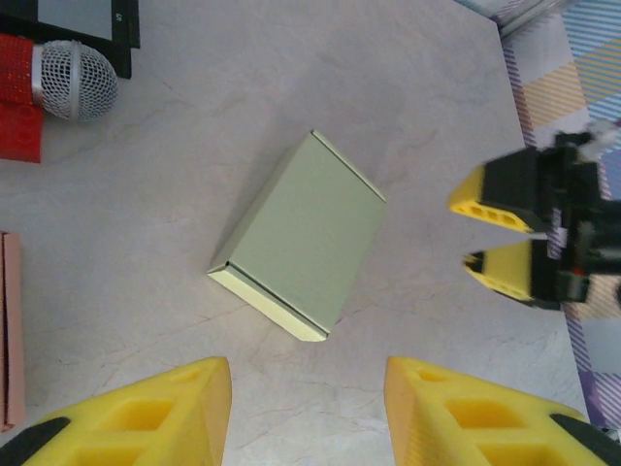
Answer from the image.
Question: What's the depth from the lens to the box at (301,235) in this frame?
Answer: around 30.5 cm

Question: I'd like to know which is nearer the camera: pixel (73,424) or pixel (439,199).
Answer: pixel (73,424)

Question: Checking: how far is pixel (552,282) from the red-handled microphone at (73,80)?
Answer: around 39.0 cm

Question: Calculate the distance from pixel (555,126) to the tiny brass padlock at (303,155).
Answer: can't see any tiny brass padlock

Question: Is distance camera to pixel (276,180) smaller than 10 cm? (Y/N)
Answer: N

